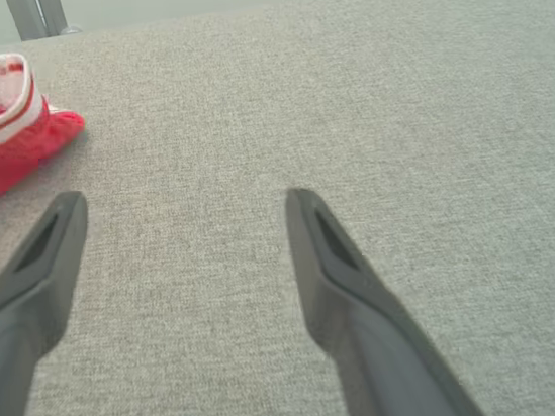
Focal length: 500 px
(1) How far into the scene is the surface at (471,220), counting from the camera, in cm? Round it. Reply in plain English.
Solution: The estimated depth of the surface at (471,220) from the camera is 23 cm.
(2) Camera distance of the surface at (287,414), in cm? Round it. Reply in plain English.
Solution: The estimated depth of the surface at (287,414) from the camera is 17 cm.
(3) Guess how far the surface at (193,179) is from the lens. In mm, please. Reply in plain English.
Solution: The surface at (193,179) has a depth from the camera of 237 mm.
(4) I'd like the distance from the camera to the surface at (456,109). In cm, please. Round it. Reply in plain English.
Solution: The distance from the camera to the surface at (456,109) is 28 cm.
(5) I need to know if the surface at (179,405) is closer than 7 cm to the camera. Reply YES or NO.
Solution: NO
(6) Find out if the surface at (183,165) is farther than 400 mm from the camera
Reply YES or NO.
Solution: NO
